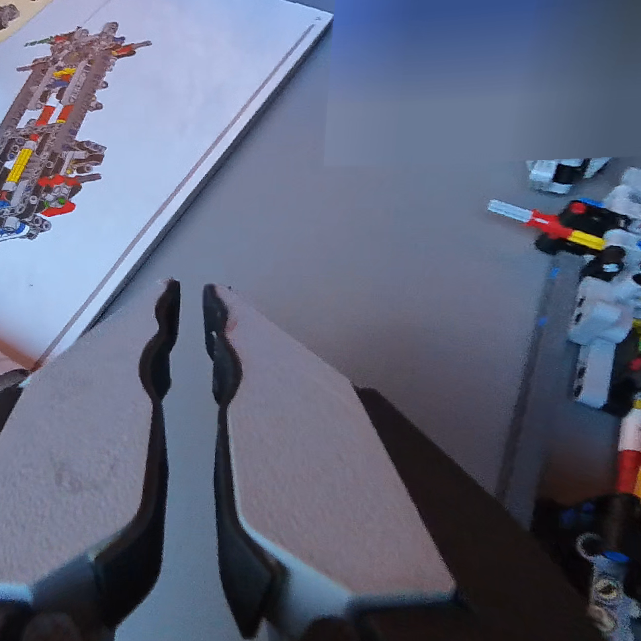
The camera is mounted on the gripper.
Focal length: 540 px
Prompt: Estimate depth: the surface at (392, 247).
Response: around 24.7 cm

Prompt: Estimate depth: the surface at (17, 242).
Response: around 21.0 cm

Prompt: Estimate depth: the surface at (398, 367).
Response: around 21.9 cm

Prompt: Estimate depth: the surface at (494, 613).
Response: around 6.7 cm

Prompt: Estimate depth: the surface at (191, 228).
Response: around 23.5 cm

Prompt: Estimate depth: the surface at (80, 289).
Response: around 20.5 cm

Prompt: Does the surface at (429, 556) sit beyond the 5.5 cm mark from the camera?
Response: yes

